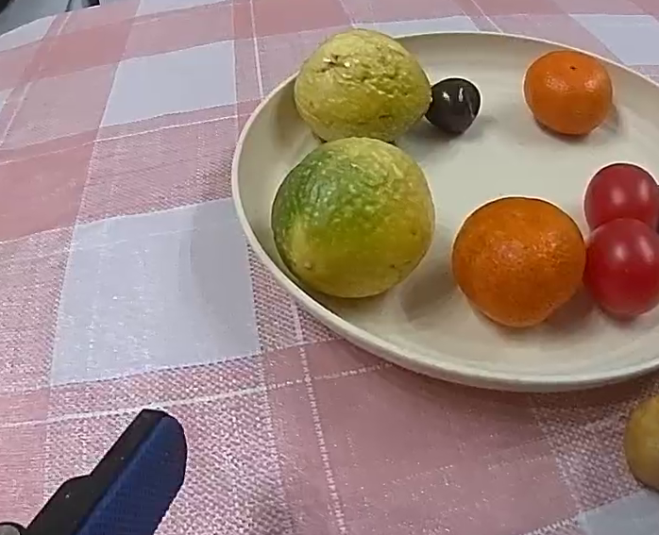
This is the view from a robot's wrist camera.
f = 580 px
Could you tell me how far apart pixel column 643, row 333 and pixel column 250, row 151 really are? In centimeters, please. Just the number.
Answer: 15.0
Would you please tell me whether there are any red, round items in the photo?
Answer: Yes, there are red, round items in the photo.
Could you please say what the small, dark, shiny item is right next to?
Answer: A bumpy yellow-green fruit
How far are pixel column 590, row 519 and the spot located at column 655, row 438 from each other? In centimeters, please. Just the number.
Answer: 2.8
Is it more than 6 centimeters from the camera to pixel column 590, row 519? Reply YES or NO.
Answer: YES.
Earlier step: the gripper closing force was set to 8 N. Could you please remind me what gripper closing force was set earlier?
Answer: The gripper closing force was set to 8 N.
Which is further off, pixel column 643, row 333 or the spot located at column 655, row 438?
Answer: pixel column 643, row 333
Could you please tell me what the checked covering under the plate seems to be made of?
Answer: Woven fabric
